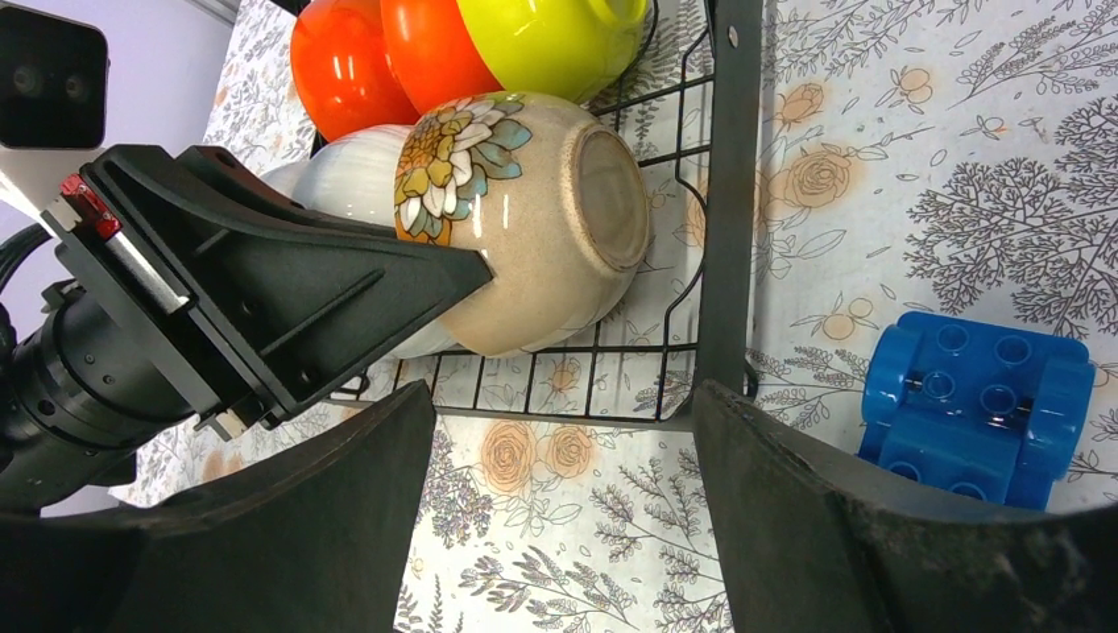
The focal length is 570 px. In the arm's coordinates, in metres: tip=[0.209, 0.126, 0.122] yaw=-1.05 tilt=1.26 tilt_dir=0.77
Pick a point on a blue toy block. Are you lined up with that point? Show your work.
Blue toy block: pixel (976, 396)
Where the gripper would land if lowered straight down: (735, 432)
Offset right in the picture: about 0.087 m
Offset up in the picture: about 0.003 m
Picture right, in the arm's axes = (cos(yaw), sin(yaw)) = (cos(-1.05), sin(-1.05)) = (0.498, -0.867)
Picture up, in the arm's axes = (-sin(yaw), cos(yaw)) = (0.867, 0.498)
Move = offset right * picture right + offset up * picture up = 0.087 * (0.498, -0.867) + 0.003 * (0.867, 0.498) = (0.046, -0.074) m
Goal = tip + move = (0.209, 0.126) + (0.046, -0.074) = (0.255, 0.052) m
Length of the move = sqrt(0.046^2 + (-0.074)^2) = 0.087 m
Lined up (within 0.02 m)? 0.087 >= 0.02, so no
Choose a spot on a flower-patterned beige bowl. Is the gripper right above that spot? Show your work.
Flower-patterned beige bowl: pixel (518, 174)
Where the gripper would land if lowered straight down: (735, 432)
Offset right in the picture: about -0.028 m
Offset up in the picture: about 0.082 m
Picture right, in the arm's axes = (cos(yaw), sin(yaw)) = (cos(-1.05), sin(-1.05)) = (0.498, -0.867)
Picture up, in the arm's axes = (-sin(yaw), cos(yaw)) = (0.867, 0.498)
Move = offset right * picture right + offset up * picture up = -0.028 * (0.498, -0.867) + 0.082 * (0.867, 0.498) = (0.057, 0.065) m
Goal = tip + move = (0.209, 0.126) + (0.057, 0.065) = (0.266, 0.191) m
Length of the move = sqrt(0.057^2 + 0.065^2) = 0.086 m
Lined up (within 0.02 m)? 0.086 >= 0.02, so no
